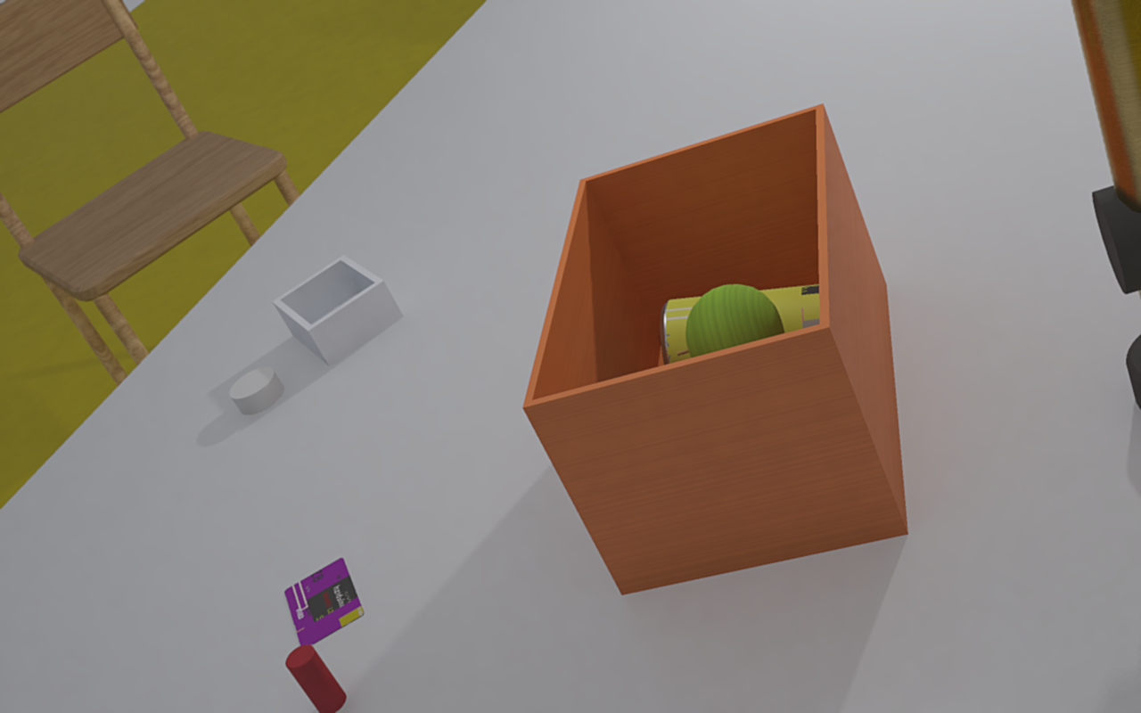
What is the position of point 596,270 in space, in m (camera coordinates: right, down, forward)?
(0.020, -0.066, 1.134)

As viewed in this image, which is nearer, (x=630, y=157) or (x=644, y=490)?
(x=644, y=490)

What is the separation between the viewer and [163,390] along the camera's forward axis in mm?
1584

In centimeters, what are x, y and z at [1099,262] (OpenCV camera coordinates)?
(39.6, -7.0, 110.3)

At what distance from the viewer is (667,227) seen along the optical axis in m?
1.182

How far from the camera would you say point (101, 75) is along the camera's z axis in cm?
568.9

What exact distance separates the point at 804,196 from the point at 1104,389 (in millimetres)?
280

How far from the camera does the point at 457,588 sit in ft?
3.596

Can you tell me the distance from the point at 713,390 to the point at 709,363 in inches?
0.82

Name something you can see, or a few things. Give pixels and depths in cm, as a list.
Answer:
- tray [345,319]: 146.6 cm
- cylinder [316,679]: 102.0 cm

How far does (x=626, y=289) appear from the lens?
3.923 feet

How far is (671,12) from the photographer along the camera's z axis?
1.891m

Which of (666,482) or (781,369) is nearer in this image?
(781,369)

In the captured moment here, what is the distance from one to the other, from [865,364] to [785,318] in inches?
3.90

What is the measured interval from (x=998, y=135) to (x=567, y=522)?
0.542 m

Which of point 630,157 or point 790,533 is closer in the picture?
point 790,533

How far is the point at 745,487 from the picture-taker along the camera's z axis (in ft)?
3.105

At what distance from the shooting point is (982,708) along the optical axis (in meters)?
0.817
